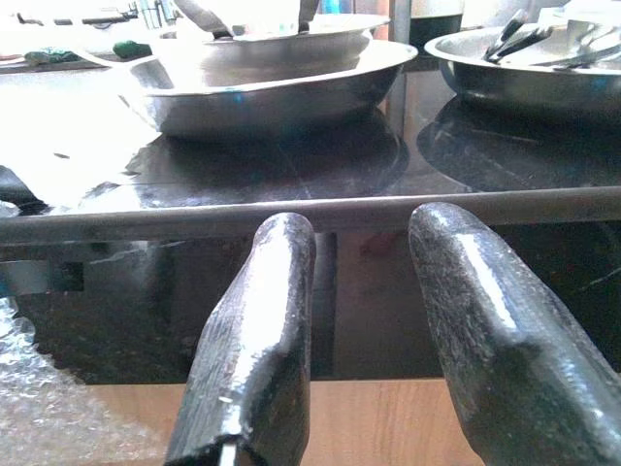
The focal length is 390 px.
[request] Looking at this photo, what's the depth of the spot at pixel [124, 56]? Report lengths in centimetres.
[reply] 59.4
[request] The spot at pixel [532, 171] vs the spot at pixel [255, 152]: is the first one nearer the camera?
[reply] yes
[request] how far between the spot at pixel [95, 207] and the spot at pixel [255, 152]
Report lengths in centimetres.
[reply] 8.0
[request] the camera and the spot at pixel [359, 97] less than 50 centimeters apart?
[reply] yes
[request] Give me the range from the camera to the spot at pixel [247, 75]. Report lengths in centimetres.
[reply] 20.1
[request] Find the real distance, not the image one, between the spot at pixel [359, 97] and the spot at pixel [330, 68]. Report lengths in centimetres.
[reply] 2.4
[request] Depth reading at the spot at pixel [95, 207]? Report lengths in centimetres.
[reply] 15.8
